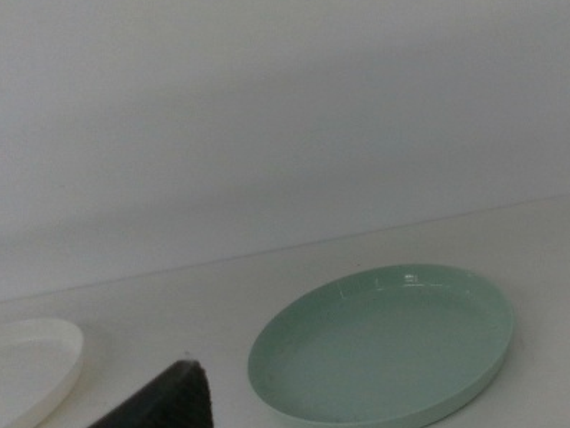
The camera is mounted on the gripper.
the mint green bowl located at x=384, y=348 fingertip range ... 34.0 centimeters
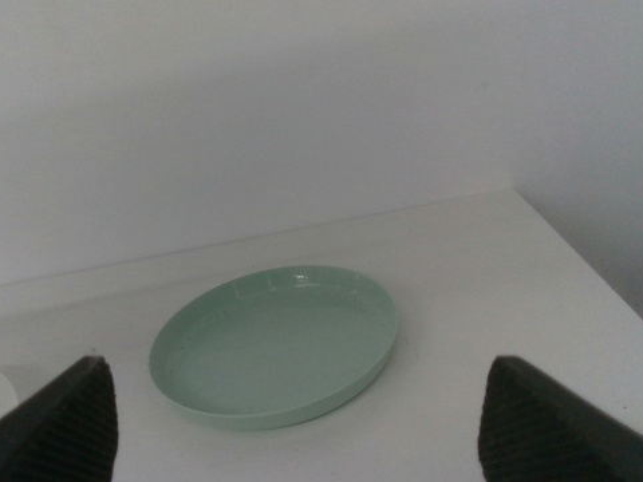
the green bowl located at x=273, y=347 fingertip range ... 33.7 centimeters
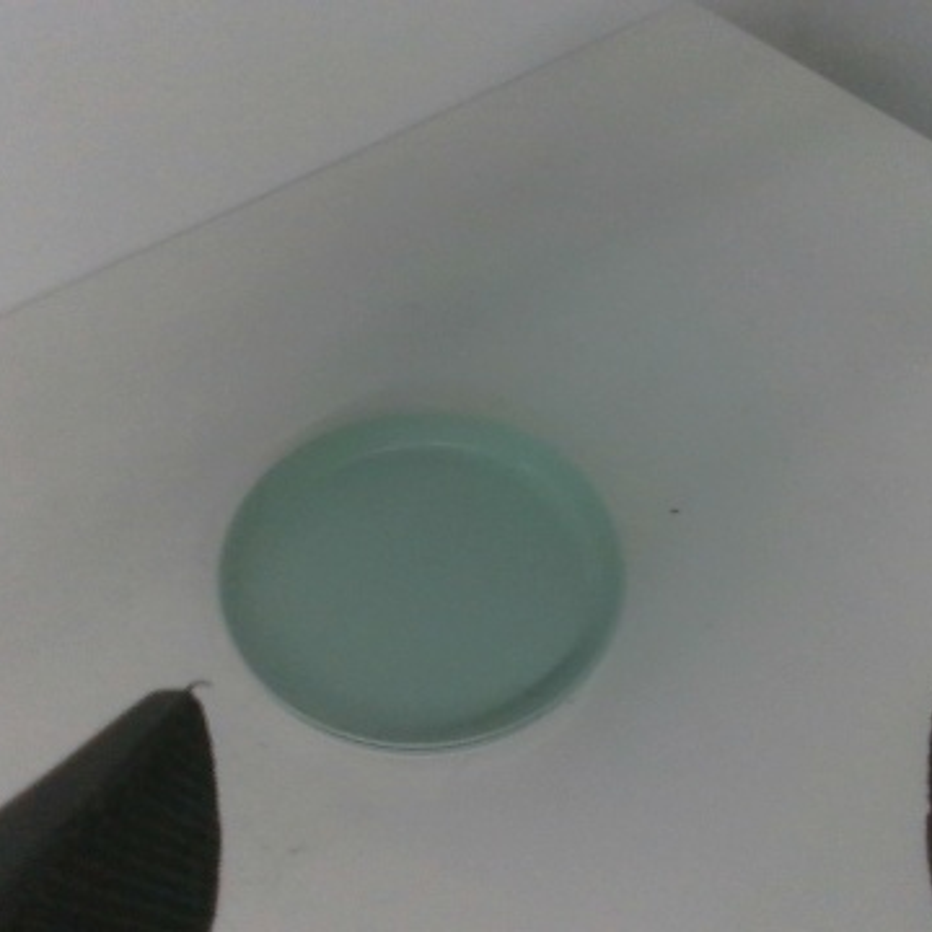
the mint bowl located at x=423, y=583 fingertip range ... 43.9 centimeters
